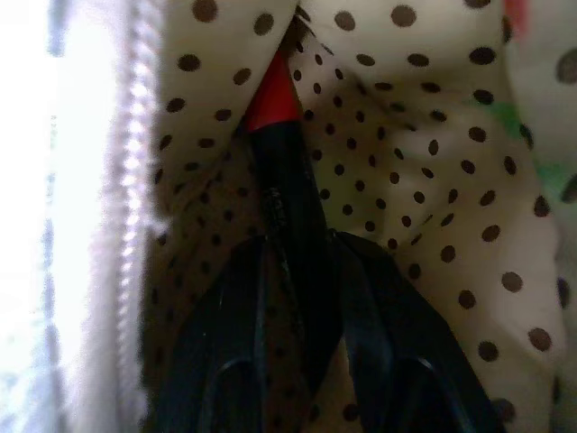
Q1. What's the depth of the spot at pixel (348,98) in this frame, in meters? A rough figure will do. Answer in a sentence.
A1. It's roughly 0.11m from the lens.

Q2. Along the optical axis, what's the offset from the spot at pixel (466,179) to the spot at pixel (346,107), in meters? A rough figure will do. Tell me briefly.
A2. 0.02m behind.

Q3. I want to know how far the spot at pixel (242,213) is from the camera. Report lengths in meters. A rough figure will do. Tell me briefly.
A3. 0.11m.

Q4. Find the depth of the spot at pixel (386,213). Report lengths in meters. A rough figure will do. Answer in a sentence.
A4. I'd estimate 0.11m.

